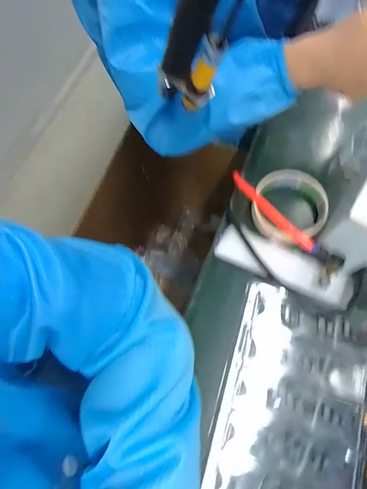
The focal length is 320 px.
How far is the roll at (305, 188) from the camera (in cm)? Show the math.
Endpoints: (250, 208), (329, 208)
Physical span ≈ 9.5 cm
Span in the image = 329 - 250 = 79 px
Distance from the camera = focal length * physical span / span in the image = 320 * 9.5 / 79 = 38.5 cm
